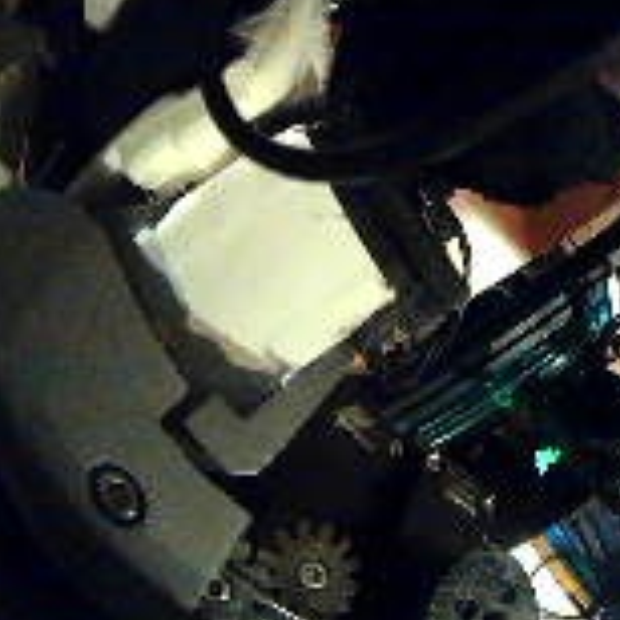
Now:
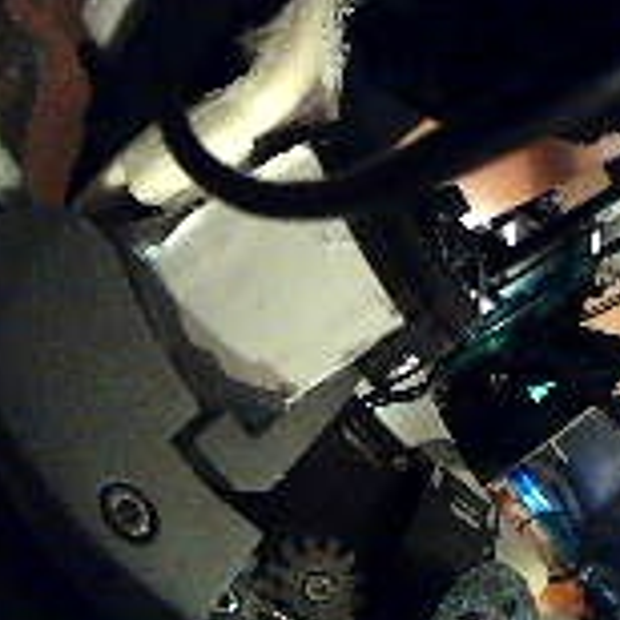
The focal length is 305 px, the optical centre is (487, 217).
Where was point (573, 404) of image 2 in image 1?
[579, 488]
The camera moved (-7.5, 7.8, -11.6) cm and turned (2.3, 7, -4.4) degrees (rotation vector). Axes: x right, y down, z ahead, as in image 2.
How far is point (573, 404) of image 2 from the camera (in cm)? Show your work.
Same point in image 1: (579, 488)
Lens distortion: too large to triangulate
Depth ≈ 40.1 cm
